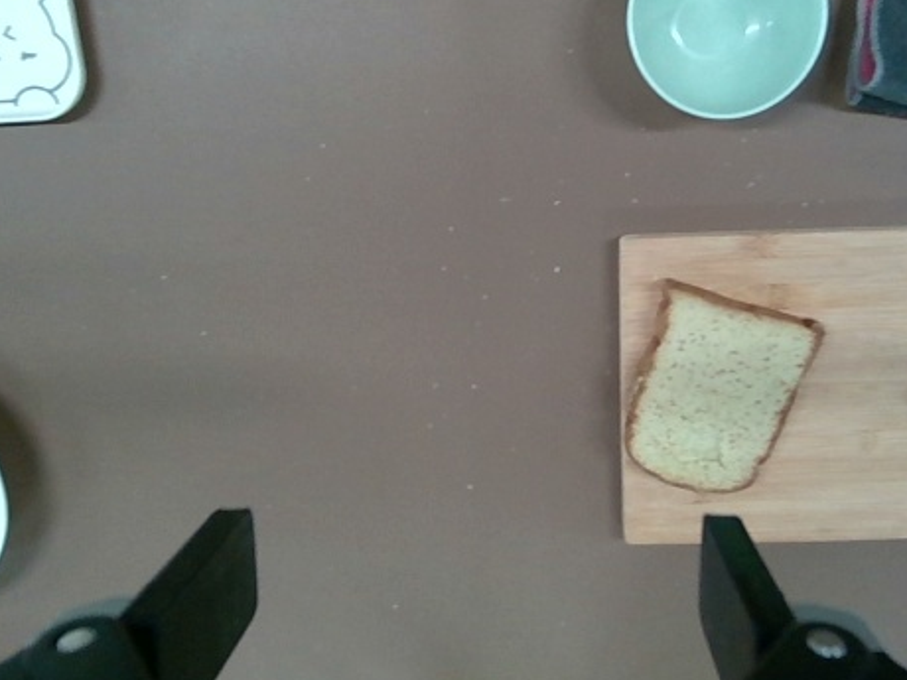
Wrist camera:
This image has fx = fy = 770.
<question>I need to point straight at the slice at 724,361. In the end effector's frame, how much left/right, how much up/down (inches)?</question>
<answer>5.8 to the right, then 2.2 down</answer>
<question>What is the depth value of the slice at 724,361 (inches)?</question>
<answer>21.0</answer>
